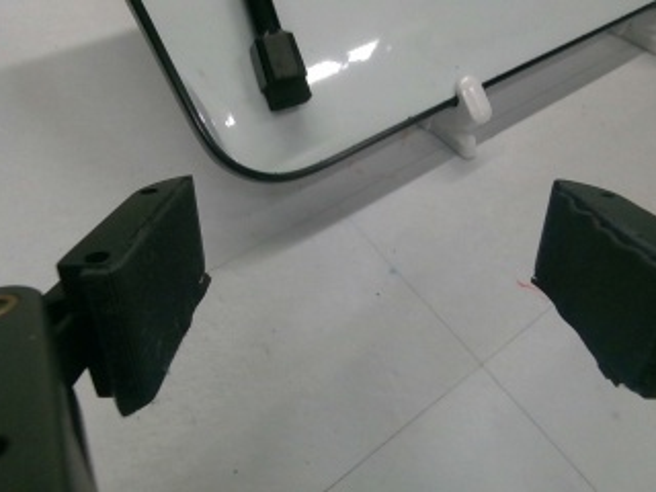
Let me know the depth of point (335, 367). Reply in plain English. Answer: Estimated at 6.2 inches.
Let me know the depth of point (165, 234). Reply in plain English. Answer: Estimated at 3.3 inches.
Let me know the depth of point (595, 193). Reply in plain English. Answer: Estimated at 3.5 inches.
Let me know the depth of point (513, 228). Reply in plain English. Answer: Estimated at 7.6 inches.
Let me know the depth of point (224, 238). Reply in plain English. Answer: Estimated at 7.5 inches.
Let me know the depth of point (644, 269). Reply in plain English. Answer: Estimated at 2.8 inches.
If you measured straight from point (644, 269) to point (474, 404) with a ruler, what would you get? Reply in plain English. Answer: Somewhere around 3.7 inches.
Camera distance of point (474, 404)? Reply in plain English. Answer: 5.9 inches from the camera.
